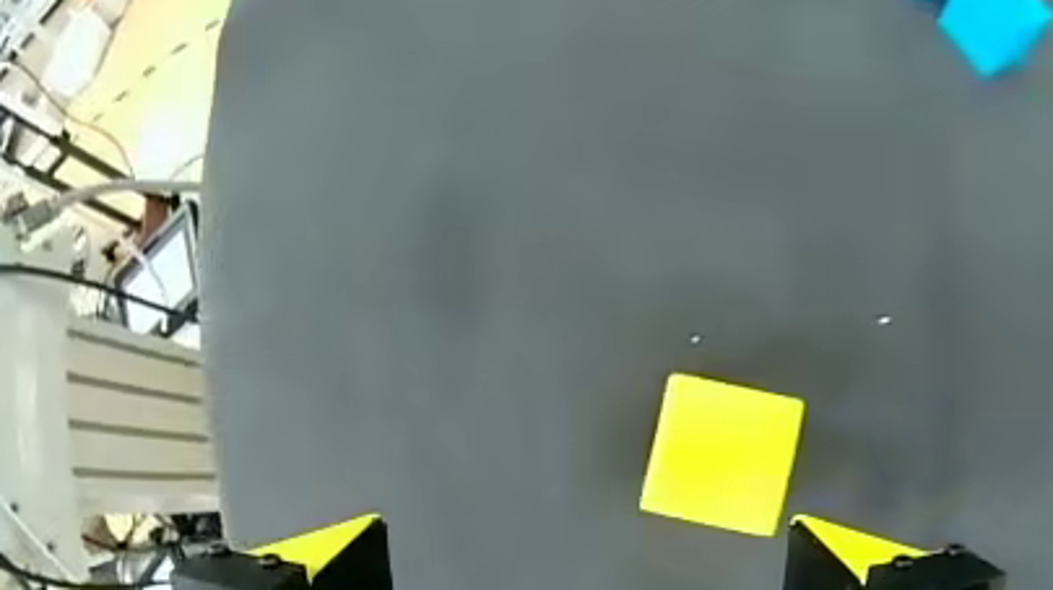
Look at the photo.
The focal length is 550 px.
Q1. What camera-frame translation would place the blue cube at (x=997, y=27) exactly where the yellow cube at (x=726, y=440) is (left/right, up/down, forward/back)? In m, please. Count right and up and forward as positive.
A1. -0.112, -0.130, -0.023

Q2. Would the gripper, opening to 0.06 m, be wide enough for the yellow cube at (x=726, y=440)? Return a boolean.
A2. True

